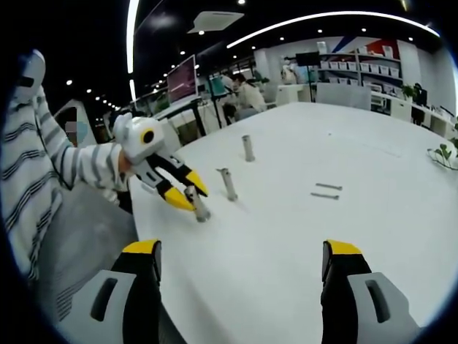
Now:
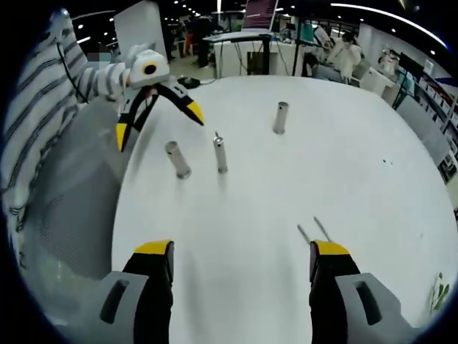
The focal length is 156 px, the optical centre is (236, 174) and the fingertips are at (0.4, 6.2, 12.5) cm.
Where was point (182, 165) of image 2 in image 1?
[203, 207]
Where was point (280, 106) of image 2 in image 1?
[244, 139]
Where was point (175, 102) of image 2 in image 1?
[173, 174]
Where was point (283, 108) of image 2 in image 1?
[247, 140]
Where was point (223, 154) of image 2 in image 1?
[230, 183]
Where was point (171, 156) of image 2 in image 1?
[192, 203]
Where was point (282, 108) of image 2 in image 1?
[246, 140]
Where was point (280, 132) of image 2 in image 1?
[252, 160]
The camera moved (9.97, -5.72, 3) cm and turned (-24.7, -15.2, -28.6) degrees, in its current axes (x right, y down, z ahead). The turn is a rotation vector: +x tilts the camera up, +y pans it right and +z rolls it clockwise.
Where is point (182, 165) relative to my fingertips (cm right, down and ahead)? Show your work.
Same point in image 1: (203, 207)
Lens distortion: small
Without the rotation = (203, 207) rotated by (24.7, 15.2, 28.6) degrees = (249, 132)
Disparity in x = 249 - 182 = 67 px
Pixels from centre = 249 - 236 = 13 px
Depth = (focal length · move right - pixels from centre · move ahead) / disparity = (156 · 9.97 - 13 · 3) / 67 = (1555.32 - 39) / 67 = 1516.32 / 67 = 22.6 cm
Right of the camera ≈ -8.2 cm
Down from the camera ≈ -1.5 cm
From the fingertips = (right, down, depth) - fingertips = (-8.2, -1.5, 22.6) - (0.4, 6.2, 12.5) = (-8.6, -7.7, 10.1) cm
Between the fingers? no
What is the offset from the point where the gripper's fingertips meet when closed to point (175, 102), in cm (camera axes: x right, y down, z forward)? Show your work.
Same point in image 1: (173, 174)
Lens distortion: large, but it has little effect on this depth
Without the rotation = (173, 174) rotated by (24.7, 15.2, 28.6) degrees = (237, 84)
Disparity in x = 237 - 175 = 62 px
Pixels from centre = 237 - 236 = 1 px
Depth = (focal length · move right - pixels from centre · move ahead) / disparity = (156 · 9.97 - 1 · 3) / 62 = (1555.32 - 3) / 62 = 1552.32 / 62 = 25.0 cm
Right of the camera ≈ -11.3 cm
Down from the camera ≈ -13.3 cm
From the fingertips = (right, down, depth) - fingertips = (-11.3, -13.3, 25.0) - (0.4, 6.2, 12.5) = (-11.7, -19.5, 12.5) cm
Between the fingers? no
